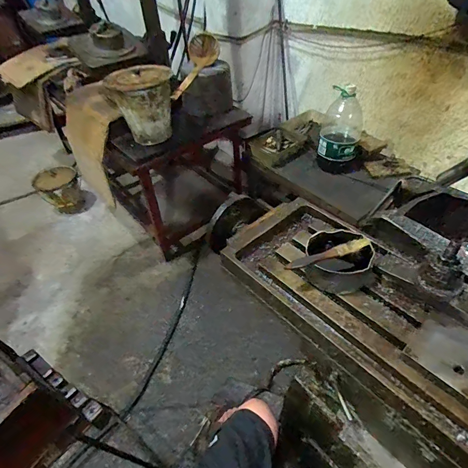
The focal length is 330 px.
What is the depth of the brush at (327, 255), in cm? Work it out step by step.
Edge pixels: (284, 267), (370, 242)
True size across the view ≈ 15.2 cm
Apparent size = √((370 - 284)² + (267 - 242)²) = 90 px
Depth = focal length · true size / apparent size = 330 · 15.2 / 90 = 55.7 cm
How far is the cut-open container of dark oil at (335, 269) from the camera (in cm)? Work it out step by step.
Edge pixels: (305, 254), (375, 254)
True size across the view ≈ 12.1 cm
Apparent size = 375 - 305 = 70 px
Depth = focal length · true size / apparent size = 330 · 12.1 / 70 = 57.0 cm
